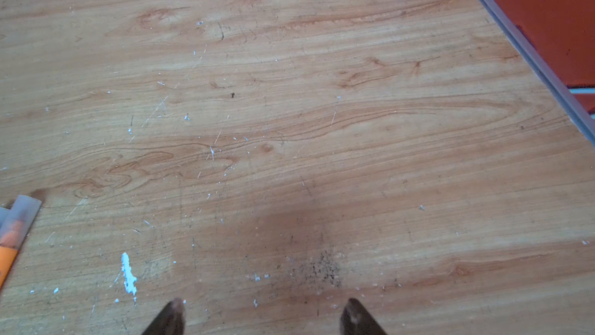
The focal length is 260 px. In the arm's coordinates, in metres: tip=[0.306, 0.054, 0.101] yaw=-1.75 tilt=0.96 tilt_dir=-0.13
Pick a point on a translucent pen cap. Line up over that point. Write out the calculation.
Translucent pen cap: at (15, 228)
Going straight down, the gripper lands at: (269, 312)
Gap right in the image ≈ -0.183 m
Gap up in the image ≈ 0.053 m
Image right, in the arm's axes = (cos(yaw), sin(yaw)) = (cos(-1.75), sin(-1.75)) = (-0.178, -0.984)
Image up, in the arm's axes = (-sin(yaw), cos(yaw)) = (0.984, -0.178)
Move = gap right × image right + gap up × image up = -0.183 × (-0.178, -0.984) + 0.053 × (0.984, -0.178) = (0.085, 0.171) m
New position = tip + move = (0.306, 0.054) + (0.085, 0.171) = (0.391, 0.225) m
Length of the move = √(0.085² + 0.171²) = 0.191 m
Lined up to begin with (within 0.02 m)? 0.191 ≥ 0.02, so no
